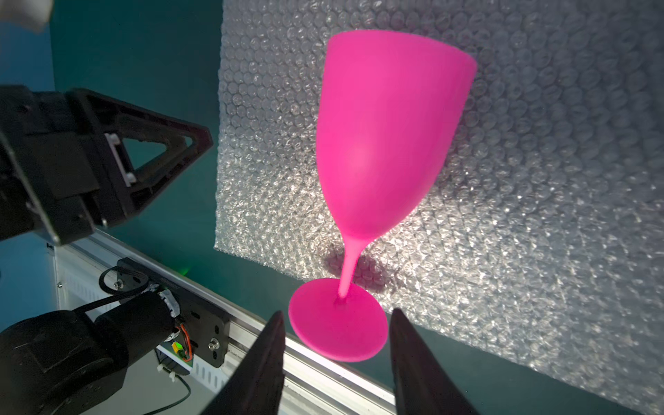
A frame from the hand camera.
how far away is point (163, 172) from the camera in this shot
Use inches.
About 5.7in.
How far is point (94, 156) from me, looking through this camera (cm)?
I'd estimate 11.2cm.
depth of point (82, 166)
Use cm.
Point (82, 166) sits about 10.1cm away.
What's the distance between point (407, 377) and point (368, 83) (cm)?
It comes to 10.8cm.
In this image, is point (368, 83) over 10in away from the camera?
No.
